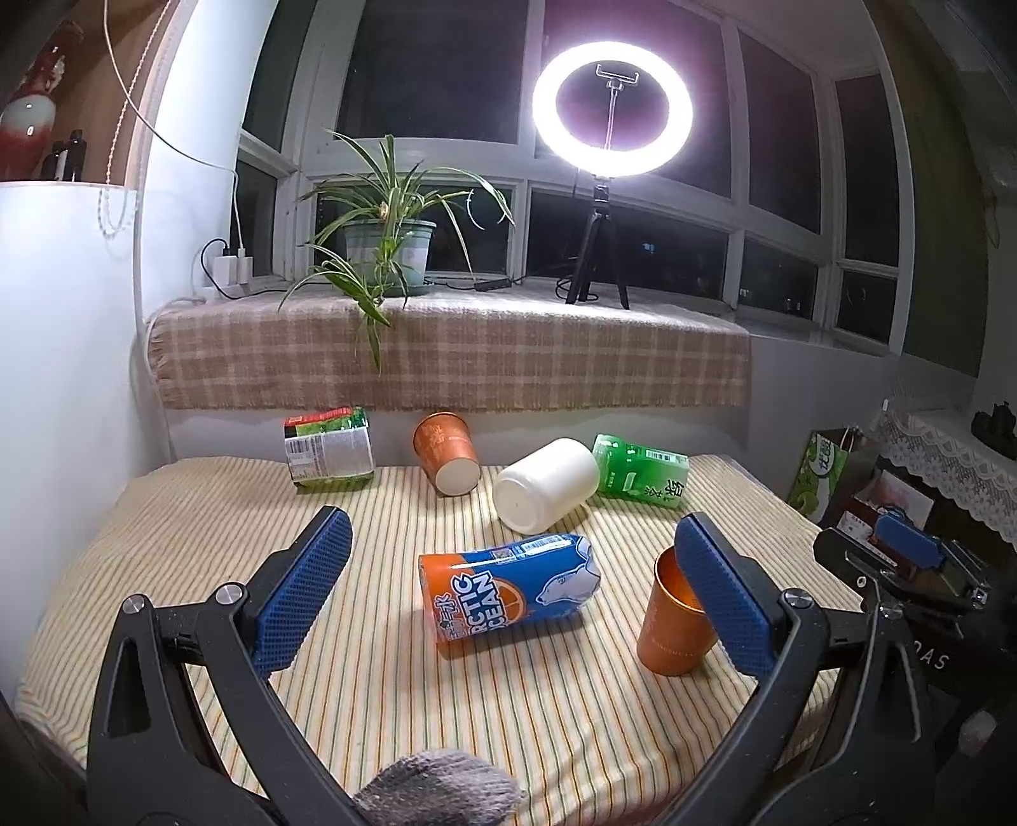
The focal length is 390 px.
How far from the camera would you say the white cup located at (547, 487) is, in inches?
13.9in
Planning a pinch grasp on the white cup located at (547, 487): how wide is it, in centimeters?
7.0cm
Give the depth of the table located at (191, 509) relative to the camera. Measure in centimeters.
32.0cm
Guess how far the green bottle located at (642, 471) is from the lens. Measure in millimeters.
418mm
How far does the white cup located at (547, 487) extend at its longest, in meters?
0.116m
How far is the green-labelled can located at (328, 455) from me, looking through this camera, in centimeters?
38.3cm
